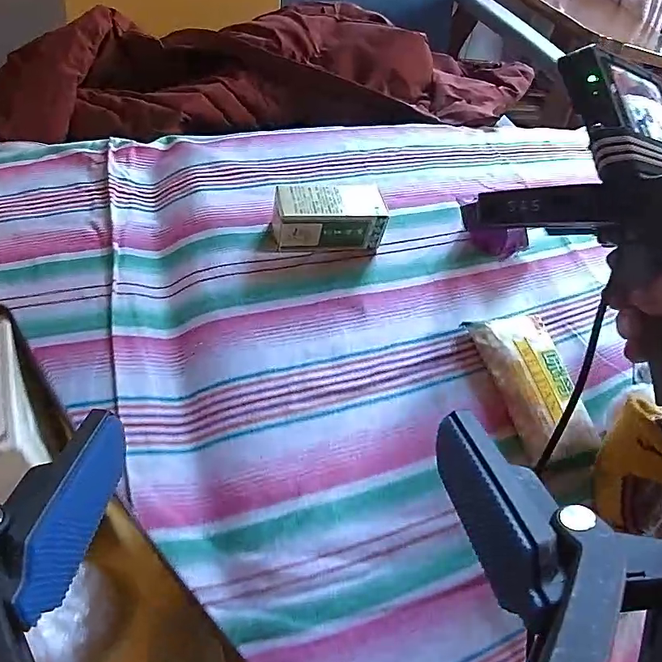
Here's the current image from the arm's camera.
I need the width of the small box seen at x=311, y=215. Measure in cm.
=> 4.0 cm
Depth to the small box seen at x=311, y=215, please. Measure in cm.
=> 30.3 cm
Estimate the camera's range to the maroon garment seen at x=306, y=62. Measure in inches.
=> 19.3 in
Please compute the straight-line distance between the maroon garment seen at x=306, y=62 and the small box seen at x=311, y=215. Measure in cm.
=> 26.6 cm
